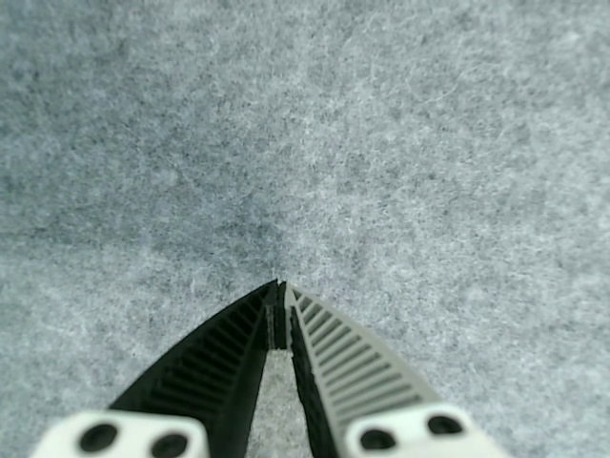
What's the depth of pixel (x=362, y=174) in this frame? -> 13.1 cm
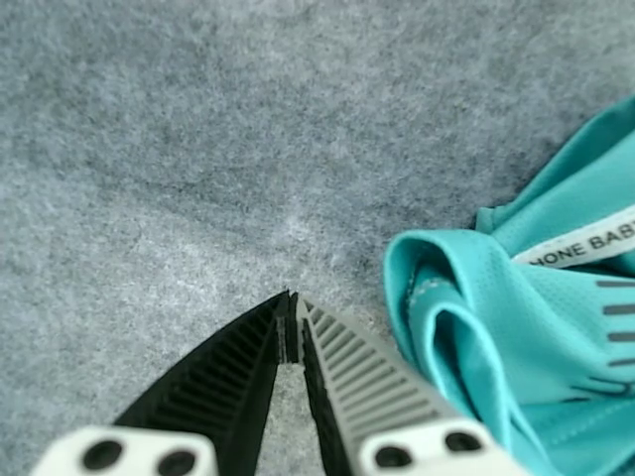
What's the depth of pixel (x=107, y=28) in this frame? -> 12.0 cm
